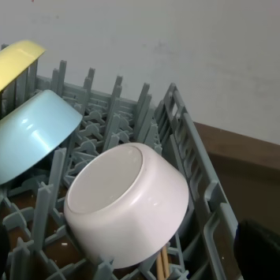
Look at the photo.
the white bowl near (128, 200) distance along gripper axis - 8 cm
